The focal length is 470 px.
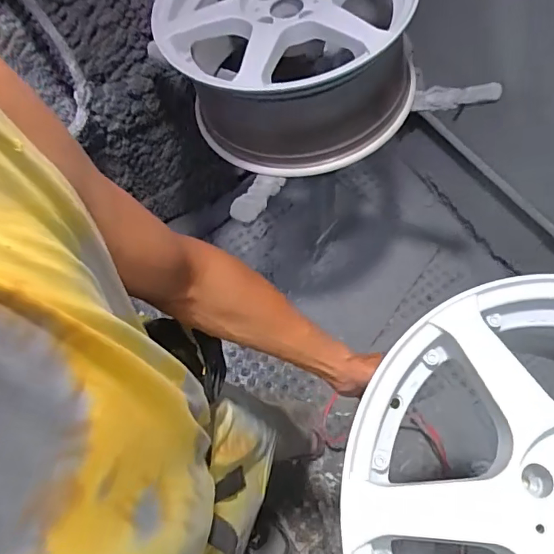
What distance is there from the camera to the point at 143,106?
1.205 metres

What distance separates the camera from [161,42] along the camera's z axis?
77.0 centimetres

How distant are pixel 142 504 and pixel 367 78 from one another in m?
0.708

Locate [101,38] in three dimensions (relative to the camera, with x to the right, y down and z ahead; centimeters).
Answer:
(-37.6, -52.1, 106.7)

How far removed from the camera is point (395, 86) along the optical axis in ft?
2.702

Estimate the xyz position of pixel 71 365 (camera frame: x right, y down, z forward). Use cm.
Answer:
(-9.9, 4.3, 24.9)

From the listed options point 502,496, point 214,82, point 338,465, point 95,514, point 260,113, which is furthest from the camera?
point 338,465

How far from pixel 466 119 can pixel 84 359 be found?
138.6 centimetres

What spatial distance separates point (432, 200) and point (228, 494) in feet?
4.478

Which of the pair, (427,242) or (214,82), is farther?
(427,242)

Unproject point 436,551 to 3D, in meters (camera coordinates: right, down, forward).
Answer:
(0.434, 0.737, 1.261)

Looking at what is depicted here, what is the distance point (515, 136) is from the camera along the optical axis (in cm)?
129.0

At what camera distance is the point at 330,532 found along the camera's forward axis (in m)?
1.307

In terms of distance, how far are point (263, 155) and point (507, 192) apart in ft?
2.686

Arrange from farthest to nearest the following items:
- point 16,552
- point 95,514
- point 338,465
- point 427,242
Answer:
point 427,242
point 338,465
point 95,514
point 16,552

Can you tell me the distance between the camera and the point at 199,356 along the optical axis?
1.911 feet

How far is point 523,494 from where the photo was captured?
1.317ft

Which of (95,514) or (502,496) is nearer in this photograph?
(95,514)

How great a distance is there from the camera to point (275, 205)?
169.5 centimetres

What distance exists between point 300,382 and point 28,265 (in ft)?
4.456

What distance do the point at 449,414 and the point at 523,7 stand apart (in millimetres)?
1123

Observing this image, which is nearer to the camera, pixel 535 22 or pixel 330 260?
pixel 535 22

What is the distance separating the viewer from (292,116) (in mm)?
780
